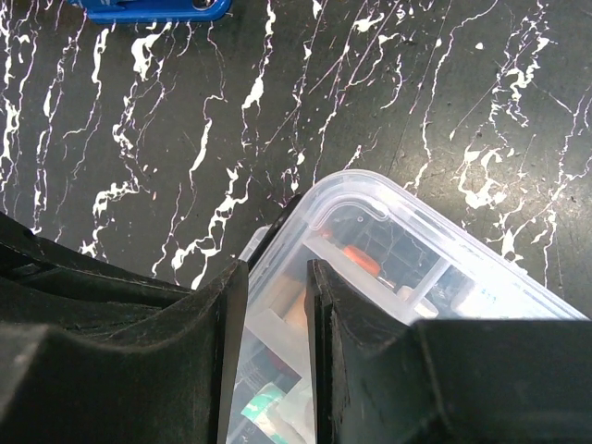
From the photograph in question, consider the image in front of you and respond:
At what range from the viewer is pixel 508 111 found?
24.1 centimetres

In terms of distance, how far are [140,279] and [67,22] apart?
0.353 m

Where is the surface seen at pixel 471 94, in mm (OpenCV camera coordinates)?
(120, -90, 247)

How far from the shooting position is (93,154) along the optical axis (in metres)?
0.361

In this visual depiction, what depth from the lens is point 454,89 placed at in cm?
25.1

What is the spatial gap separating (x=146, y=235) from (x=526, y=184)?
1.037 ft

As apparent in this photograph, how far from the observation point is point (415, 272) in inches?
5.53

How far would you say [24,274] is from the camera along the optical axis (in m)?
0.120

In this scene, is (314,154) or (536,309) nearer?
(536,309)

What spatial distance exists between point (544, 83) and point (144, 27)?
1.083 feet

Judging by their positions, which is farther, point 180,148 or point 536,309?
point 180,148

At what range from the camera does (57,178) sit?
0.380m

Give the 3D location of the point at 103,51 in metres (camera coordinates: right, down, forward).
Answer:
(-0.189, -0.170, 0.351)

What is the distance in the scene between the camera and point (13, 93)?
1.297 ft

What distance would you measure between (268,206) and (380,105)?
117 mm

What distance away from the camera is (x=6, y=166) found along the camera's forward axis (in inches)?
15.95

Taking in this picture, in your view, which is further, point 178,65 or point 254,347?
point 178,65

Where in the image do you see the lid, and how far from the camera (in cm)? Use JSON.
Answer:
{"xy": [445, 268], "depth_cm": 13.7}
